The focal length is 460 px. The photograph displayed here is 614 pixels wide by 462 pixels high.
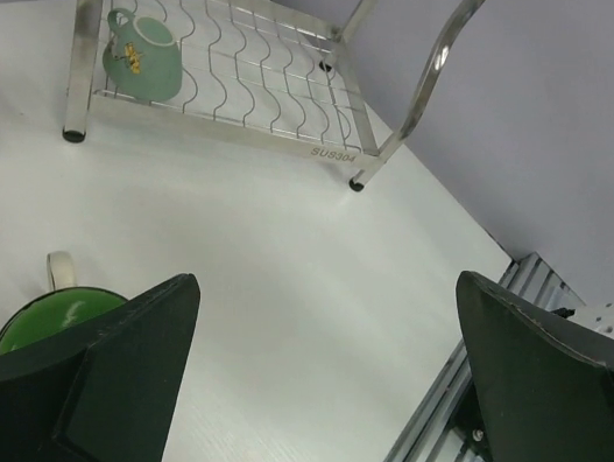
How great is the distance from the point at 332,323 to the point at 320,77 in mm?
450

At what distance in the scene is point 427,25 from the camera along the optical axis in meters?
0.747

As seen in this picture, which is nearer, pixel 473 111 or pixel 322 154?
pixel 322 154

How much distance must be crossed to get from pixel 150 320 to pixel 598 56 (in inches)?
28.65

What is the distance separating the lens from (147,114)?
0.495m

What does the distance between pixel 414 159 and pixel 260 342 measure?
1.498 feet

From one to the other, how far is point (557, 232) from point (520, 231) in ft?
0.202

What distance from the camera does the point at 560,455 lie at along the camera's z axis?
0.264 feet

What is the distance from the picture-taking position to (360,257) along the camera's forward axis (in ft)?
2.028

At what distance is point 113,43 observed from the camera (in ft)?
1.647

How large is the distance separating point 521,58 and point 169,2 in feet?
1.813

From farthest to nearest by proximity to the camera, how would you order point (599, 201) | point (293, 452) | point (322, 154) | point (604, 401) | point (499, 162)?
point (499, 162)
point (599, 201)
point (322, 154)
point (293, 452)
point (604, 401)

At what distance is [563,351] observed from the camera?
0.081m

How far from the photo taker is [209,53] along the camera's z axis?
0.679 m

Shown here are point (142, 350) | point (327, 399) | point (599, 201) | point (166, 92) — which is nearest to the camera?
point (142, 350)

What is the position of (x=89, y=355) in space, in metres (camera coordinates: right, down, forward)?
(-0.041, 0.023, 0.086)

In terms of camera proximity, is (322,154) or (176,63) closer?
(176,63)

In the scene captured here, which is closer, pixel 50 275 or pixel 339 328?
pixel 50 275

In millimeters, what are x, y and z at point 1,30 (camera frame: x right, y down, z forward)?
(-362, -237, 544)

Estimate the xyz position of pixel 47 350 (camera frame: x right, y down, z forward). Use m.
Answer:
(-0.049, 0.023, 0.087)

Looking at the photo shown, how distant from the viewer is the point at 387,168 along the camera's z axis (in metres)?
0.745

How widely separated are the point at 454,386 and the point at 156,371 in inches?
21.00

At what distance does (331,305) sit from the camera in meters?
0.557
